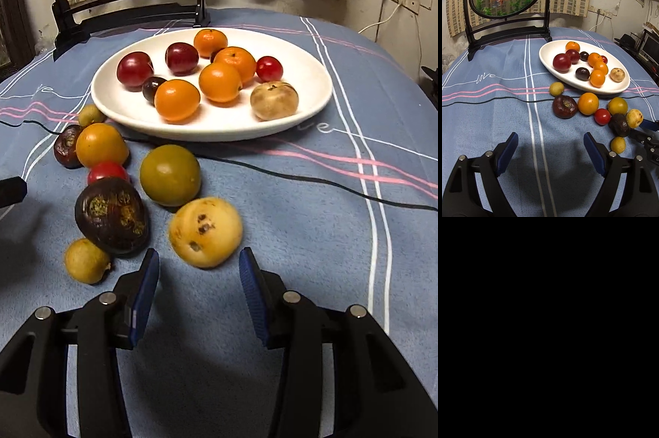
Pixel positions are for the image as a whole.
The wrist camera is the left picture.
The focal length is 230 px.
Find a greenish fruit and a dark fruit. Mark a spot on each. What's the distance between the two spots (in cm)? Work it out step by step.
Greenish fruit: at (170, 176), depth ≈ 12.9 cm
Dark fruit: at (111, 216), depth ≈ 11.2 cm
Gap across the image ≈ 3.6 cm
Depth gap = 12.9 − 11.2 = 1.7 cm
Total distance = √(gap across the image² + depth gap²) = √(3.6² + 1.7²) = 4.0 cm
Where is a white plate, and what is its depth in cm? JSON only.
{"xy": [312, 67], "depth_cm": 21.0}
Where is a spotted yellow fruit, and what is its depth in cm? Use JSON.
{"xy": [205, 231], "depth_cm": 10.6}
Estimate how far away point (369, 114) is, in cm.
18.7
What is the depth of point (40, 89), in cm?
25.8
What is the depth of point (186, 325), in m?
0.11
